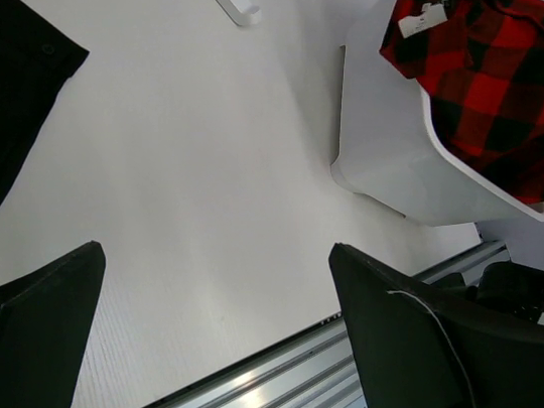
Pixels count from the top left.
Q1. How far ahead along the tool axis is the small white label @ <411, 25> from the TCP?
A1. around 37.2 centimeters

Q2. Along the line the hand is pointing, how far ahead of the fingertips does the white container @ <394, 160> lie?
A2. around 26.0 centimeters

Q3. The gripper must shift which way to line up with the small white label @ <411, 25>, left or right?
A3. right

Q4. Looking at the gripper, is the white container off to its left or its right?
A4. right

